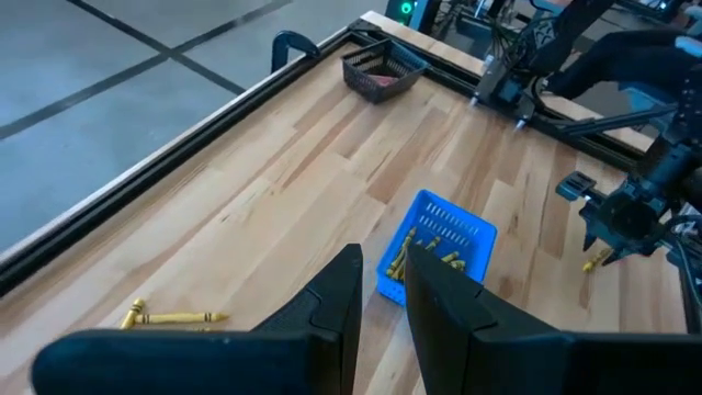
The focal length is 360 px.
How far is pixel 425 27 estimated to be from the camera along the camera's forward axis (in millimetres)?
2146

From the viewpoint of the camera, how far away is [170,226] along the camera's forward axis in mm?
441

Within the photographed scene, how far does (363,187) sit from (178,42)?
223.9cm

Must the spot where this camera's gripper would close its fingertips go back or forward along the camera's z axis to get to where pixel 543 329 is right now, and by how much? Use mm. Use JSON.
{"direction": "back", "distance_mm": 51}

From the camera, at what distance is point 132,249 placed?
0.41 m

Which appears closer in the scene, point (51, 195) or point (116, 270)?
point (116, 270)

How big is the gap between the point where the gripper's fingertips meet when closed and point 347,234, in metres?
0.38

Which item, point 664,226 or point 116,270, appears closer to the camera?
point 116,270

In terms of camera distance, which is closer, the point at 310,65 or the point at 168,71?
the point at 310,65

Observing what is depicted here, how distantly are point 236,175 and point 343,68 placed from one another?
1.021ft

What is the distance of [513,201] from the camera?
59.0cm

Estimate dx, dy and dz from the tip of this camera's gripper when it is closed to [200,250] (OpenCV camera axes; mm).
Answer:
(-195, 42, 319)

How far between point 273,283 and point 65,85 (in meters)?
2.06

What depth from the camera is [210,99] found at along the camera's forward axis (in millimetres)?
1932

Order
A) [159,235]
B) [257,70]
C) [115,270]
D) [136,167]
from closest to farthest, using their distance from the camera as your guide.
[115,270] < [159,235] < [136,167] < [257,70]

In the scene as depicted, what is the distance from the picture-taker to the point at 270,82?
0.64m

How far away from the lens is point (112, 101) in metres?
1.78

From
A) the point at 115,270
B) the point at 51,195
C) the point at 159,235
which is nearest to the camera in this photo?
the point at 115,270

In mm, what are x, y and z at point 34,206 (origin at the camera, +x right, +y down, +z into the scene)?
(-1225, 24, 1351)

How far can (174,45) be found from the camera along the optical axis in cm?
218.6

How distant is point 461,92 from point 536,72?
0.15m

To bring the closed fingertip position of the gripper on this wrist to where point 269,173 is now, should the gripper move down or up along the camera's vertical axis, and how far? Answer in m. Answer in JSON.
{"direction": "up", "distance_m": 0.058}

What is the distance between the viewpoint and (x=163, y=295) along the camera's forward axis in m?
0.39

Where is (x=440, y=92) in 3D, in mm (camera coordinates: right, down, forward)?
(185, -229, 754)

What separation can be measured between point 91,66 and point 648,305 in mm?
2491

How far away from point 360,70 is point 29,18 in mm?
2512

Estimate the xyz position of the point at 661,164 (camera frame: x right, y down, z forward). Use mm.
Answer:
(357, -42, 406)
